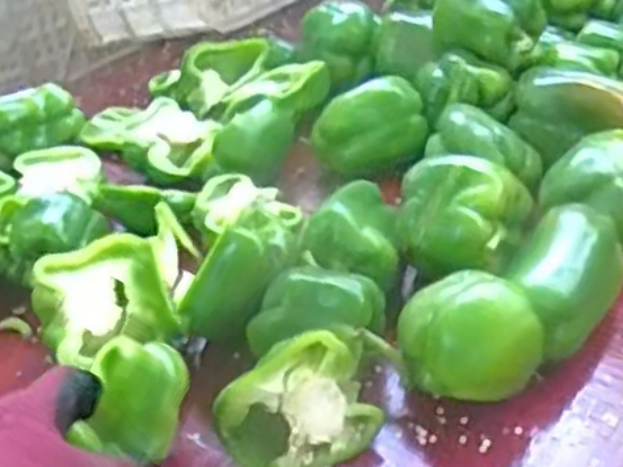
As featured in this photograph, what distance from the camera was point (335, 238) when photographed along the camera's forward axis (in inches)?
25.39

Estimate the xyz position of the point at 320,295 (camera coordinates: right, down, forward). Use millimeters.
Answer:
(6, 41, 584)

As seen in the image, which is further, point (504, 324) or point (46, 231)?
point (46, 231)

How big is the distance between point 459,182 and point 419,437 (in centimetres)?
19.2

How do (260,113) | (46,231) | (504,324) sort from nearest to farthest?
(504,324)
(46,231)
(260,113)

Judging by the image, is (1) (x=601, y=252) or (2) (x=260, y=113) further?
(2) (x=260, y=113)

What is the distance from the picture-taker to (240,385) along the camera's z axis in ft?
1.760

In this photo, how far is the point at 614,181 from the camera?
681 mm

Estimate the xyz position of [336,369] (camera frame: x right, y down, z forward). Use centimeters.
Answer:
(1.6, 8.6, 56.2)

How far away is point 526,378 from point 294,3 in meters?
0.660

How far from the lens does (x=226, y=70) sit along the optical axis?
2.974 ft

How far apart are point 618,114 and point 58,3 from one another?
0.741 meters

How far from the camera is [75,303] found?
635mm

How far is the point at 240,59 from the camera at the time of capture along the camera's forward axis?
2.989 feet

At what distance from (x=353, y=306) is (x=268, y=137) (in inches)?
9.57

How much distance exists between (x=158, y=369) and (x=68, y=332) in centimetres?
15.7

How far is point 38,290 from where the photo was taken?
63.8 cm

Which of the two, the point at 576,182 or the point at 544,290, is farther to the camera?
the point at 576,182

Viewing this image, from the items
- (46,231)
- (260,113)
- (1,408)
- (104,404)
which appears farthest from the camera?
(260,113)

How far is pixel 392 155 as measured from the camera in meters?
0.798

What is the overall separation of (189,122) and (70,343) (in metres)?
0.299

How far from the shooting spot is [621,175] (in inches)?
26.86

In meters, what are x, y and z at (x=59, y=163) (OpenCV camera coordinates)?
(-0.226, -0.063, 0.802)
